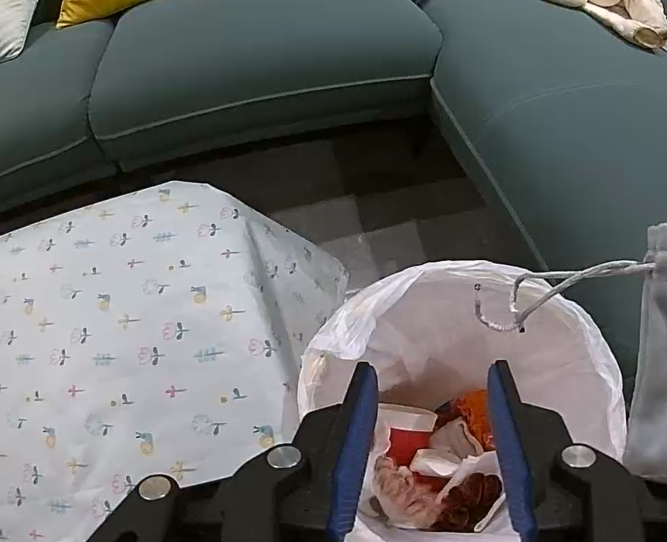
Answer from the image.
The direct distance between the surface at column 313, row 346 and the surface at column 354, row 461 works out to 23.0 centimetres.
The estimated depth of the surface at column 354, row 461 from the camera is 9.0 centimetres.
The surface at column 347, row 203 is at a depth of 104.2 centimetres.
